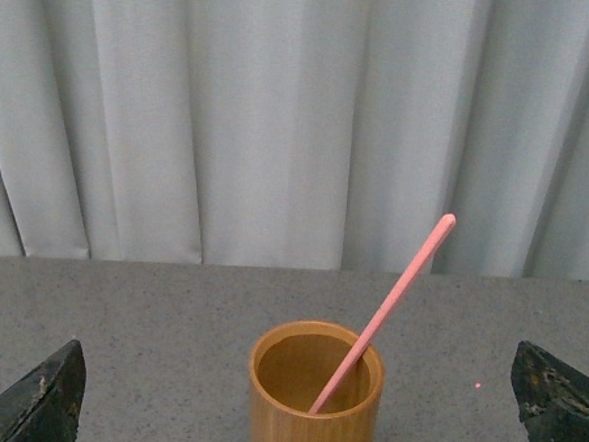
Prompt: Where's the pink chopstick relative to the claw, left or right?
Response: Right

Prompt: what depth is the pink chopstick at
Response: 30.0cm

